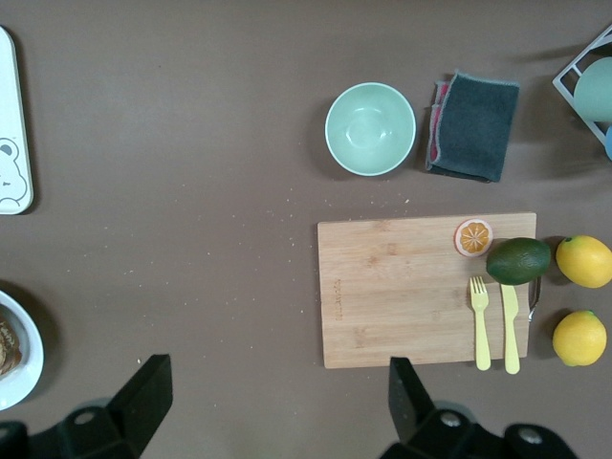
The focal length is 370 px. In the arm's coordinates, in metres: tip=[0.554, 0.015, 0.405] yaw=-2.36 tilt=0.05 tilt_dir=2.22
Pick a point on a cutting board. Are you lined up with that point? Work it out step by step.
Cutting board: pixel (394, 274)
Going straight down, the gripper lands at: (300, 227)
Offset right in the picture: about 0.143 m
Offset up in the picture: about -0.073 m
Picture right, in the arm's axes = (cos(yaw), sin(yaw)) = (cos(-2.36), sin(-2.36)) = (-0.710, -0.704)
Picture up, in the arm's axes = (-sin(yaw), cos(yaw)) = (0.704, -0.710)
Move = offset right * picture right + offset up * picture up = 0.143 * (-0.710, -0.704) + (-0.073) * (0.704, -0.710) = (-0.153, -0.049) m
Goal = tip + move = (0.554, 0.015) + (-0.153, -0.049) = (0.401, -0.034) m
Distance to move = sqrt((-0.153)^2 + (-0.049)^2) = 0.161 m
Lined up (within 0.02 m)? 0.161 >= 0.02, so no
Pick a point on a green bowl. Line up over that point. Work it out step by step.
Green bowl: pixel (370, 124)
Going straight down, the gripper lands at: (300, 227)
Offset right in the picture: about 0.102 m
Offset up in the picture: about 0.148 m
Picture right, in the arm's axes = (cos(yaw), sin(yaw)) = (cos(-2.36), sin(-2.36)) = (-0.710, -0.704)
Picture up, in the arm's axes = (-sin(yaw), cos(yaw)) = (0.704, -0.710)
Move = offset right * picture right + offset up * picture up = 0.102 * (-0.710, -0.704) + 0.148 * (0.704, -0.710) = (0.032, -0.177) m
Goal = tip + move = (0.554, 0.015) + (0.032, -0.177) = (0.586, -0.162) m
Distance to move = sqrt(0.032^2 + (-0.177)^2) = 0.180 m
Lined up before moving (within 0.02 m)? 0.180 >= 0.02, so no
